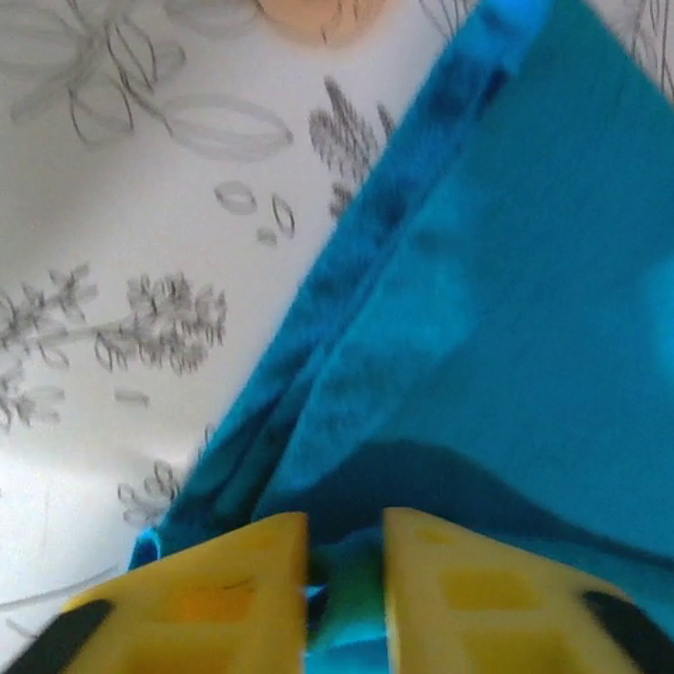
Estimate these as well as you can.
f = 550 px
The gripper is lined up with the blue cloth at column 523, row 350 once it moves 0.04 metres to the right and 0.02 metres up.
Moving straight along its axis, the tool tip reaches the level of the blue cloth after 0.03 metres.
